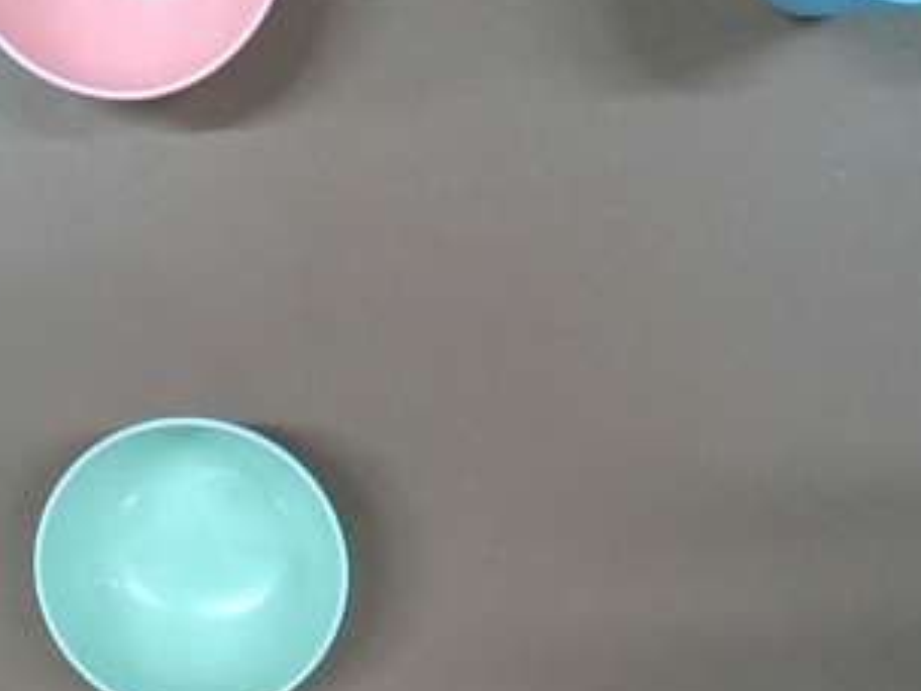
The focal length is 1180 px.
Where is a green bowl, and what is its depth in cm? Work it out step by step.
Location: (192, 559)
Edges: (34, 569), (346, 569)
Apparent size = 346 - 34 = 312 px
Physical size ~ 13.6 cm
Distance = focal length * physical size / apparent size = 1180 * 13.6 / 312 = 51.4 cm
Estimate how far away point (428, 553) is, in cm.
54.7
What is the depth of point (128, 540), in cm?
53.9
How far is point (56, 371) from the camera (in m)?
0.54
